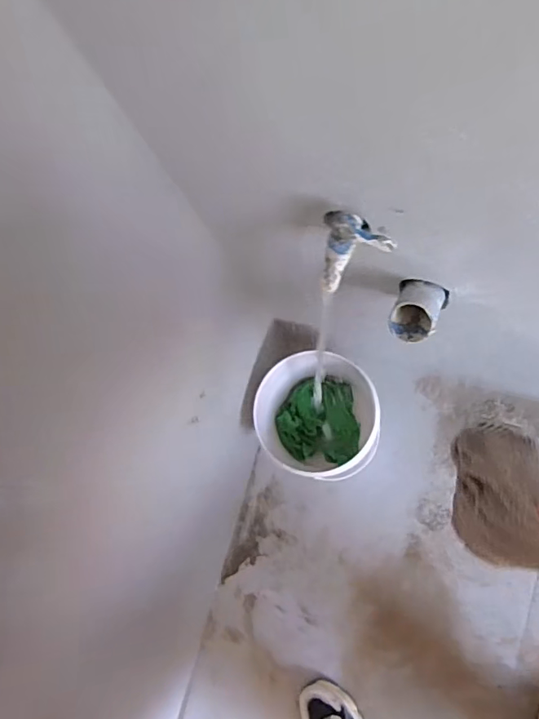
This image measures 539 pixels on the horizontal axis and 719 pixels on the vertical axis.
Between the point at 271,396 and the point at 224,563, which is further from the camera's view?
the point at 224,563

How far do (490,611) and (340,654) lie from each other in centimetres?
30.0

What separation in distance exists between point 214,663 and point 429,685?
1.403ft

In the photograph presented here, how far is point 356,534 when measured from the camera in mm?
998

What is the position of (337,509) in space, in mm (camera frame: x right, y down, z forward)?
(137, 304, 1016)

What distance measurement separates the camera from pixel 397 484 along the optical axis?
99.4 cm

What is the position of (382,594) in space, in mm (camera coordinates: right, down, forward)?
(220, 461, 963)

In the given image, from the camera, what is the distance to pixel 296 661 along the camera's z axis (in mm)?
960

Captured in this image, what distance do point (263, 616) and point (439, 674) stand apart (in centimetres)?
35.6

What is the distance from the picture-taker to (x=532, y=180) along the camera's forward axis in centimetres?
105.0

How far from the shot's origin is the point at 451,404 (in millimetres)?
1011

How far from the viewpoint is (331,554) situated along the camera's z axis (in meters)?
1.001

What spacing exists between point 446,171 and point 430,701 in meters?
1.025

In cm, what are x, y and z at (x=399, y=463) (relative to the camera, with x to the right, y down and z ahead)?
(26.0, 20.8, 100.1)

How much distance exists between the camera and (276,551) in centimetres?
102.9

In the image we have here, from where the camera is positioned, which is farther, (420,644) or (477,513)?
(420,644)

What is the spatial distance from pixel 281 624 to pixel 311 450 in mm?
350

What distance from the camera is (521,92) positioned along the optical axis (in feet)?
3.173

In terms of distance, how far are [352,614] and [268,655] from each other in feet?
0.607

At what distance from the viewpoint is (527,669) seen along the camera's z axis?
2.864 ft
